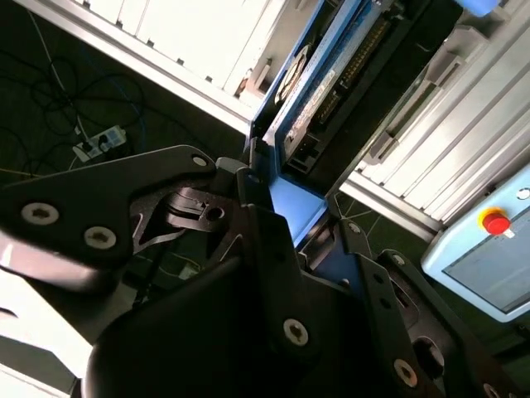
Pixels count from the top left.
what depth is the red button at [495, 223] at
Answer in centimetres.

~43.5 cm

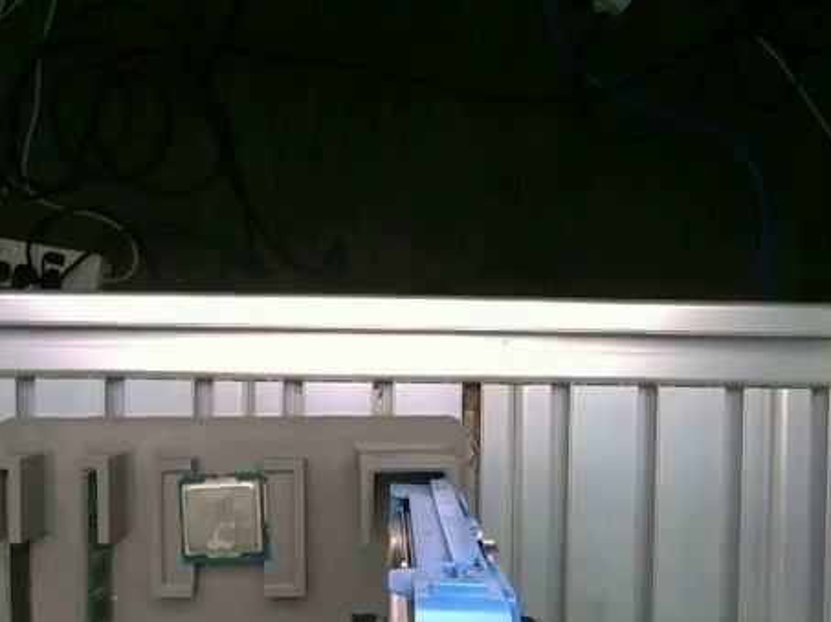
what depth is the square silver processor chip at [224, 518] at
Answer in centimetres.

~30.3 cm

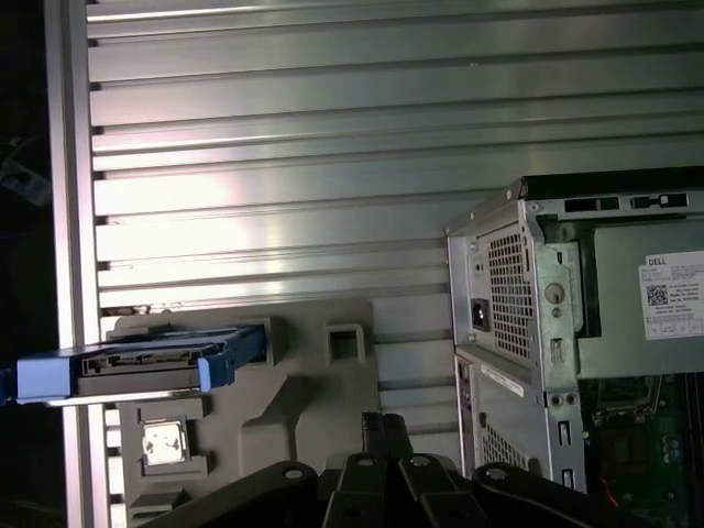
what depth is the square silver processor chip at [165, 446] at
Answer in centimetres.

~34.8 cm

